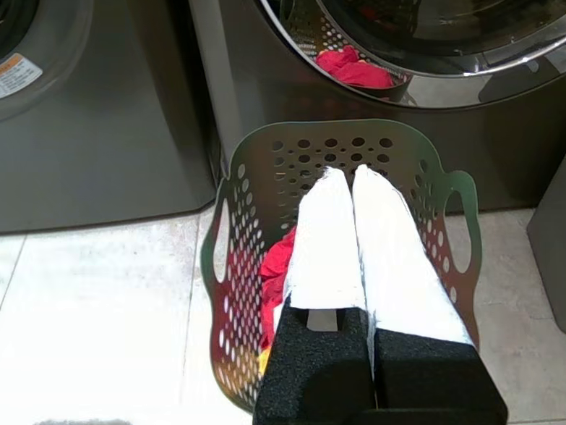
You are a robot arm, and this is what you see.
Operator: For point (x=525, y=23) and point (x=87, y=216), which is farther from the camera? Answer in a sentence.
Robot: That would be point (x=87, y=216).
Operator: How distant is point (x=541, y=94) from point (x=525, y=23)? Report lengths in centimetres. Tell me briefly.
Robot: Around 12.8 centimetres, point to point.
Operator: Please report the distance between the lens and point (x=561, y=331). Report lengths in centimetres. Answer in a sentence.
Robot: The depth is 76.1 centimetres.
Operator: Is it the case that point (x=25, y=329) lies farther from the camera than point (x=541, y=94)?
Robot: yes
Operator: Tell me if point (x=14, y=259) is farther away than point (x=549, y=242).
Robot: yes
